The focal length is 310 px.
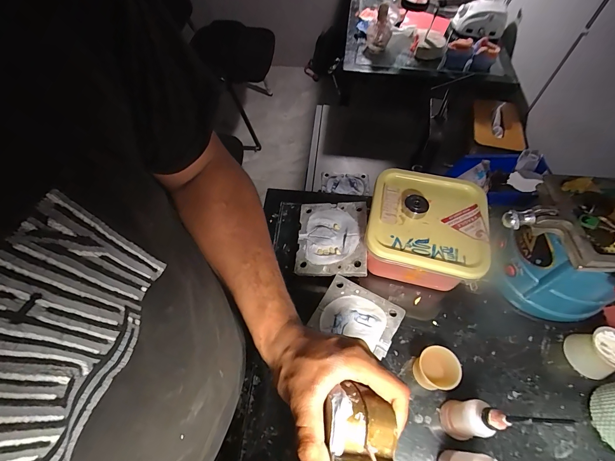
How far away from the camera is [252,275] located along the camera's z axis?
1.048 feet

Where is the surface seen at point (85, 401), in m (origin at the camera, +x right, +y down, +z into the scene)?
(-0.122, 0.094, 0.173)

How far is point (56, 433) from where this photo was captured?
158 mm

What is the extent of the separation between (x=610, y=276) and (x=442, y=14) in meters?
0.94

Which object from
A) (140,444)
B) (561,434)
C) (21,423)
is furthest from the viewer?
(561,434)

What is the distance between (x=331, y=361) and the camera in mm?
262

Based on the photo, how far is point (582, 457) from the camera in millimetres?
396

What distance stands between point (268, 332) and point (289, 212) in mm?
331

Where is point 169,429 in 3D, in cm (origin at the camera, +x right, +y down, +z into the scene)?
(-9.1, 13.2, 21.0)

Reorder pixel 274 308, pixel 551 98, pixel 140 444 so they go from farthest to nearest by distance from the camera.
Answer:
pixel 551 98 > pixel 274 308 > pixel 140 444

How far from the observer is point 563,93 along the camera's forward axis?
76.2 centimetres

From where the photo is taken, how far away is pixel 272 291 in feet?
1.04

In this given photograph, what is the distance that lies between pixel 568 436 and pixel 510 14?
1.00 meters

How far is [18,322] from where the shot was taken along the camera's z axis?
0.461 ft

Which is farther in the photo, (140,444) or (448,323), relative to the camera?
(448,323)

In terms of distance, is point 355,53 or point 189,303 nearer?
point 189,303

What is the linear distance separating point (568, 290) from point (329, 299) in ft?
1.06

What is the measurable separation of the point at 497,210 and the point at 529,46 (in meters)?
0.60

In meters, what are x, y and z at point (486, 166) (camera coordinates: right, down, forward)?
(0.372, -0.133, 0.638)

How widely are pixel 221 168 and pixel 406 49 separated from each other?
83.0 cm

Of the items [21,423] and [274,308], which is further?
[274,308]

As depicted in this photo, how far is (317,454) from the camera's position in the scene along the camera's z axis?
0.718ft

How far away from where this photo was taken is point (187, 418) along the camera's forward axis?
224mm
